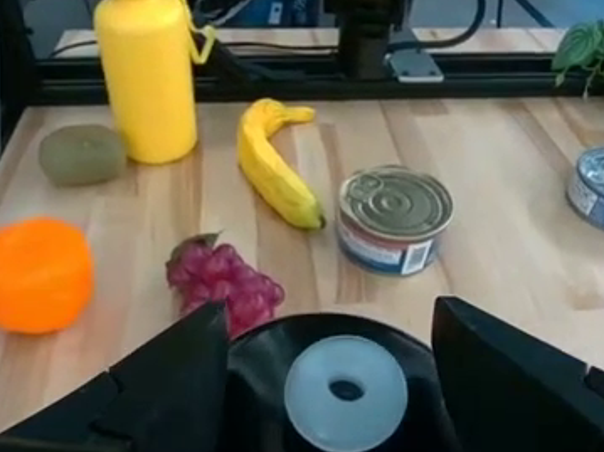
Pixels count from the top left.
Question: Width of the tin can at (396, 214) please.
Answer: 3.1 inches

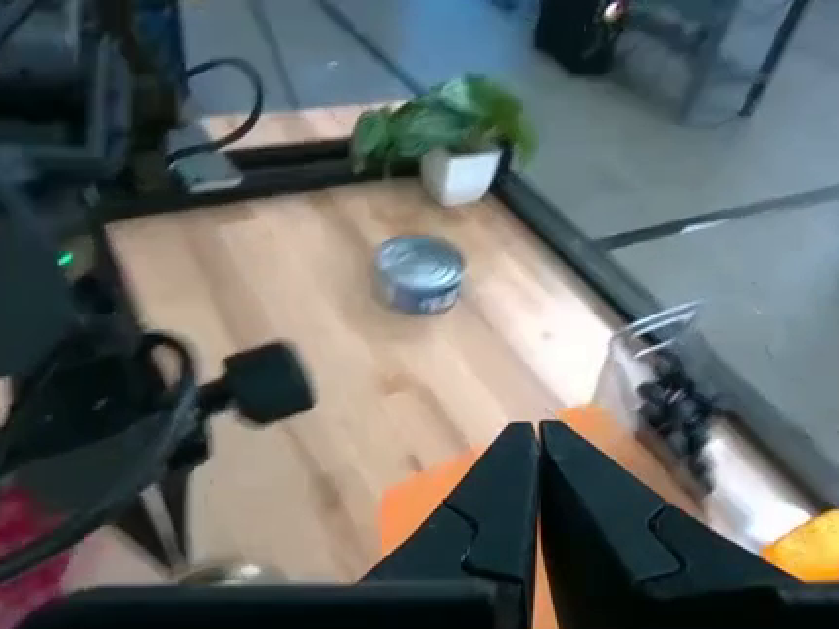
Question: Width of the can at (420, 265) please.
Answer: 3.0 inches

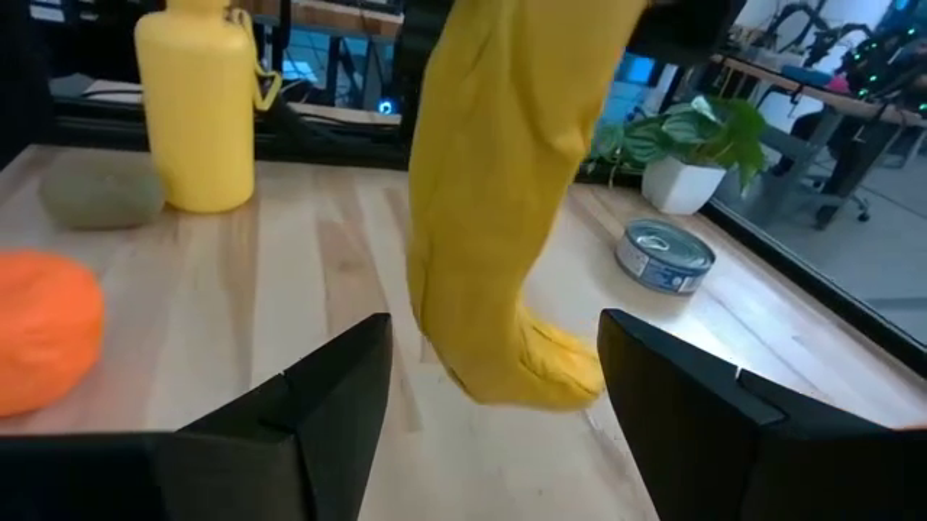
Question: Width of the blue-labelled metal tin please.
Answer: 3.0 inches

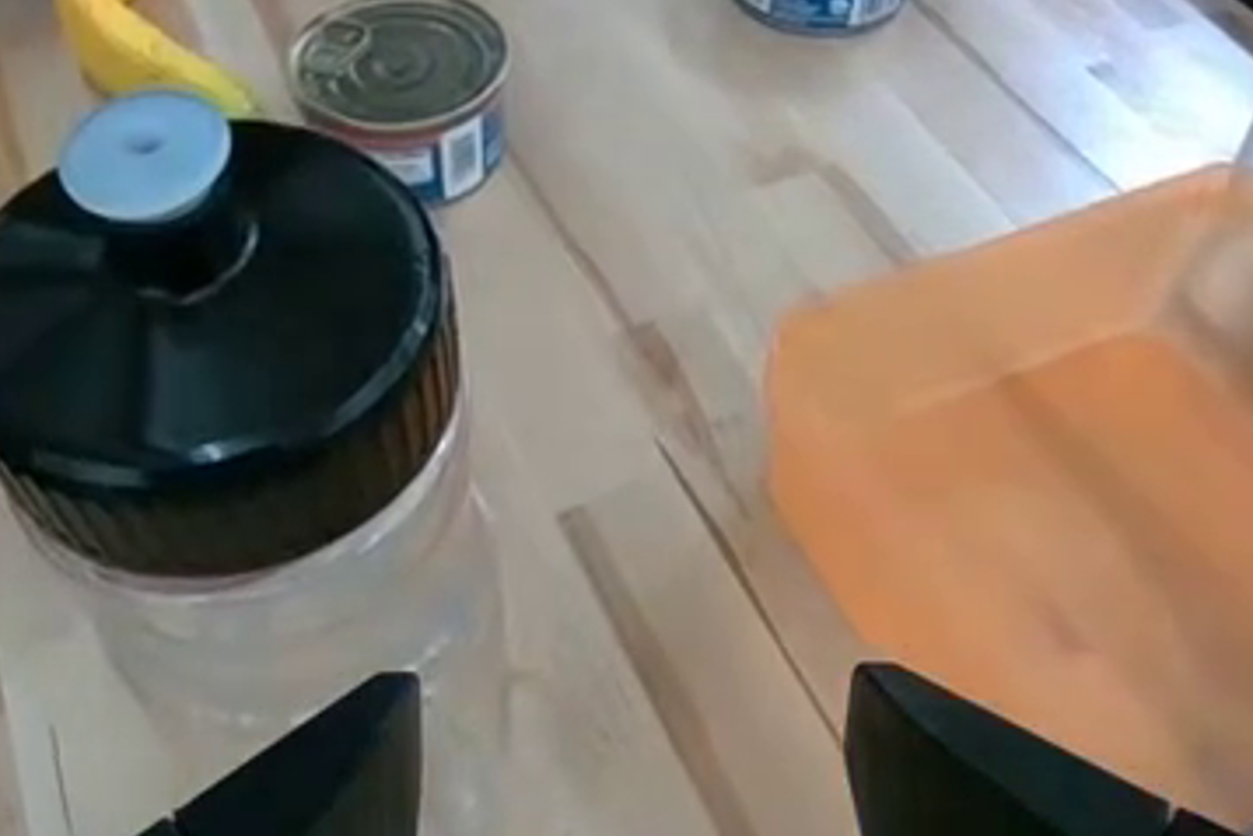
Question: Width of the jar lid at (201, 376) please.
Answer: 2.5 inches

